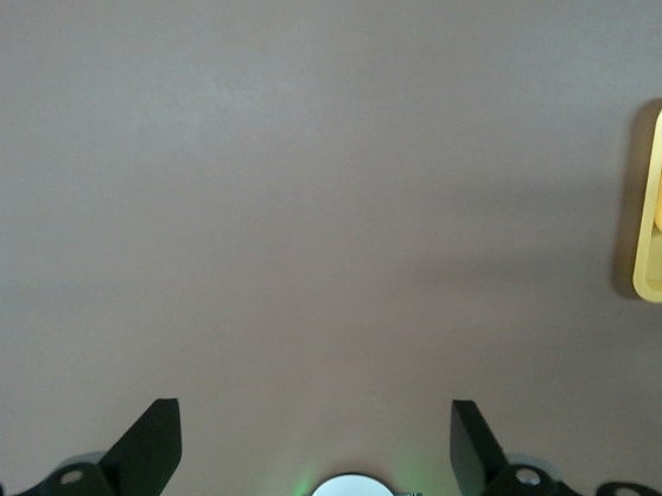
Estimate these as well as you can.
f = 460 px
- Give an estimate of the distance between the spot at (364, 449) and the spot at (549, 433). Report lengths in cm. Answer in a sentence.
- The straight-line distance between the spot at (364, 449) and the spot at (549, 433) is 27.0 centimeters.
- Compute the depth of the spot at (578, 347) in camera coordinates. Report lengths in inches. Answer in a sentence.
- The spot at (578, 347) is at a depth of 24.2 inches.
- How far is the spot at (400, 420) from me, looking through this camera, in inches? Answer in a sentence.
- In this image, the depth of the spot at (400, 420) is roughly 26.2 inches.
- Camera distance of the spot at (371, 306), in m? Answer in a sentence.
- Relative to the camera, the spot at (371, 306) sits at a depth of 0.629 meters.
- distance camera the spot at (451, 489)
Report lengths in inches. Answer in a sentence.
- The spot at (451, 489) lies at roughly 26.9 inches from the camera.
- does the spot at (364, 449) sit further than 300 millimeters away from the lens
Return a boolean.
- True
